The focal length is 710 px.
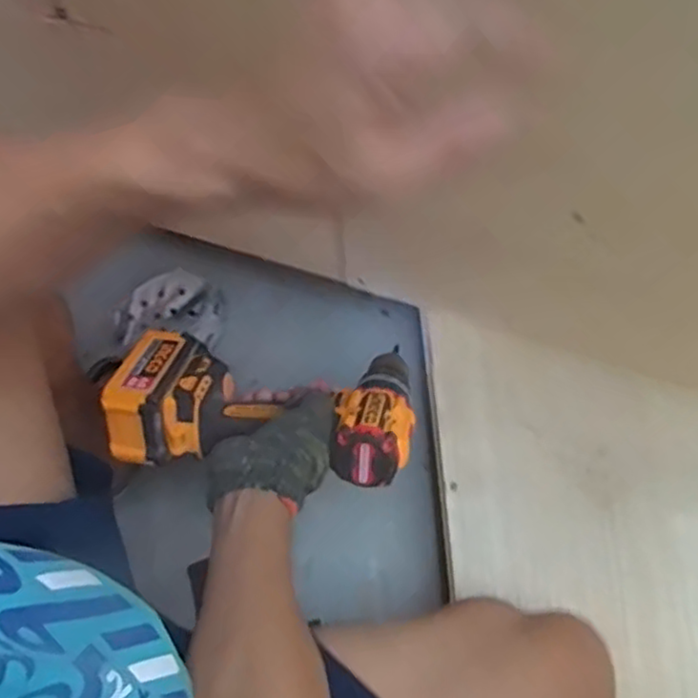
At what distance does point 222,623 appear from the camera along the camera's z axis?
463 millimetres

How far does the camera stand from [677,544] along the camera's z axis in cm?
67.1

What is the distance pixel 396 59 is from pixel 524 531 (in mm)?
539

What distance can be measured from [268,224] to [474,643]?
45.9cm

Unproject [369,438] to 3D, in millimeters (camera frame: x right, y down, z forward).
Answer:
(16, 71, 562)

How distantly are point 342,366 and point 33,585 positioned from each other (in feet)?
1.755

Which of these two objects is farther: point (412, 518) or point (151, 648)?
point (412, 518)

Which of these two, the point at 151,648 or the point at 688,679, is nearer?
the point at 151,648

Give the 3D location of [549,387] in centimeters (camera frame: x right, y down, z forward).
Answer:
(19.9, 3.8, 69.9)

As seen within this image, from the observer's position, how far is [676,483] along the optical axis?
67.7cm

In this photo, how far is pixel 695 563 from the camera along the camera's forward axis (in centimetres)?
66.9

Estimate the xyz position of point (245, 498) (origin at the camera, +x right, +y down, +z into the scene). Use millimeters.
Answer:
(-78, 112, 532)

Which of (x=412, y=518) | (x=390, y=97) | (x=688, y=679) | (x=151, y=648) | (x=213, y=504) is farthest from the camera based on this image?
(x=412, y=518)

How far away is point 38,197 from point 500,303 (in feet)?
1.604

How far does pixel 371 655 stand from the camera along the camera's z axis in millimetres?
511

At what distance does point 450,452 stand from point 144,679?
424 mm

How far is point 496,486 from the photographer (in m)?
0.700

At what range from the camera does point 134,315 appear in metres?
0.793

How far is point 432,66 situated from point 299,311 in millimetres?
602

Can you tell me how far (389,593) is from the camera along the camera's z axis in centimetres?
75.9

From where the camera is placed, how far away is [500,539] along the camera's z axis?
0.684 metres

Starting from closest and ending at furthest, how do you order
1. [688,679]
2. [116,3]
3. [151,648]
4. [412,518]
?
[151,648]
[116,3]
[688,679]
[412,518]

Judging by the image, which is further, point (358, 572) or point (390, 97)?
point (358, 572)
